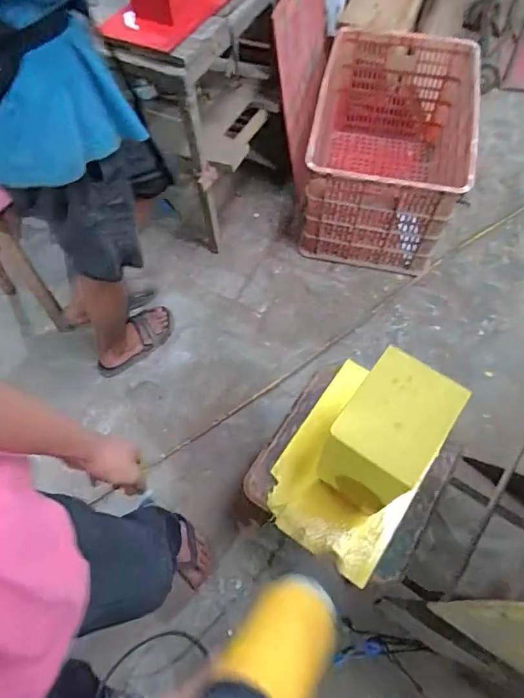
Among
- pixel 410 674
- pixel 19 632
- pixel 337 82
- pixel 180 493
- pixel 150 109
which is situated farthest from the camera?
pixel 337 82

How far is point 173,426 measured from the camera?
4.364ft

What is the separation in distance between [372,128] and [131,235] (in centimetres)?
129.6

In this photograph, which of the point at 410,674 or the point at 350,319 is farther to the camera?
the point at 350,319

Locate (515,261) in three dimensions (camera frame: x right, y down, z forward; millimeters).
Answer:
(829, -285, 1545)

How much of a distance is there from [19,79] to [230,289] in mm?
951

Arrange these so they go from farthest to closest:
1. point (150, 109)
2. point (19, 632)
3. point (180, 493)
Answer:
point (150, 109)
point (180, 493)
point (19, 632)

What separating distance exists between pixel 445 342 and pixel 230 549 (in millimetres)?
848

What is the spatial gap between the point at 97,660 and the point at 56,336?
863 mm

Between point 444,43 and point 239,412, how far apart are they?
1.319 m

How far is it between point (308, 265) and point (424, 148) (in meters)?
0.756

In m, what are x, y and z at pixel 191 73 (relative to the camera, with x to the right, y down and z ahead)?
(-0.151, -0.595, 1.021)

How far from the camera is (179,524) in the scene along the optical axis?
1170 millimetres

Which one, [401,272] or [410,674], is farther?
[401,272]

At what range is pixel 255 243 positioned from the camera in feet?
5.317

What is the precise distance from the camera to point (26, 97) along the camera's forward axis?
610 mm

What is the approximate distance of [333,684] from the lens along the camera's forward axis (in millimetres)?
1046

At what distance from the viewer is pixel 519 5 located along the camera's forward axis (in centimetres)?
200.3

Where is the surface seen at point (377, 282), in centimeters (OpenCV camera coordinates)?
(37.4, -21.7, 153.8)

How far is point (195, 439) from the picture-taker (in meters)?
1.306

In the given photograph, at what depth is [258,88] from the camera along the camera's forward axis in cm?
141.4

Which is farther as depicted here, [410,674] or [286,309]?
[286,309]

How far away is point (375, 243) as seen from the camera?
1467 millimetres
